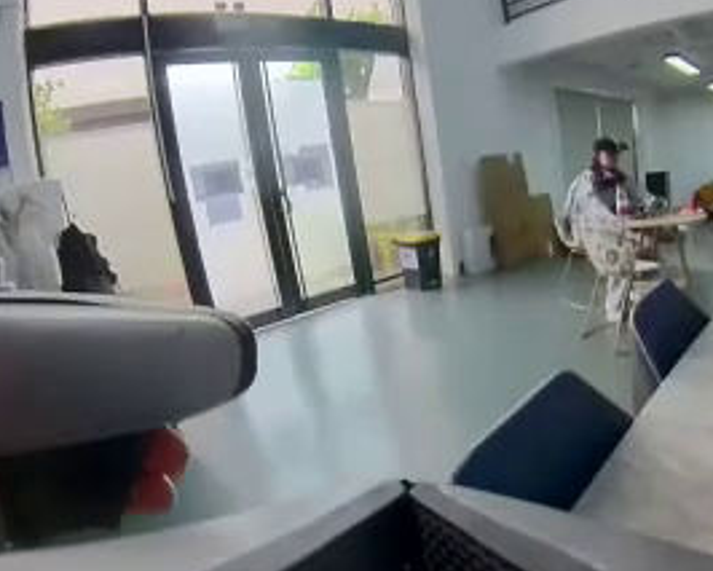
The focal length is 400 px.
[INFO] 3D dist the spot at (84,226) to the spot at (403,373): 2.62 m
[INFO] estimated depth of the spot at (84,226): 2.87 m
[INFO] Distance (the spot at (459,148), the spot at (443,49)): 1.01 m
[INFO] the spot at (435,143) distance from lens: 3.79 m
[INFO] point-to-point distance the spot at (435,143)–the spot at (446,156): 0.17 m
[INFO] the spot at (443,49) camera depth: 3.60 m
